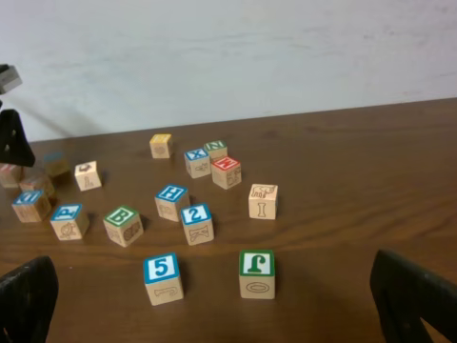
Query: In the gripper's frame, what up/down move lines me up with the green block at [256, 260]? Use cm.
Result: Down by 11.4 centimeters
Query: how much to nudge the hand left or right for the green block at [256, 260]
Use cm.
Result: Right by 4.1 centimeters
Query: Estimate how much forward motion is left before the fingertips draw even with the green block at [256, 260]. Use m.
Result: ~0.143 meters
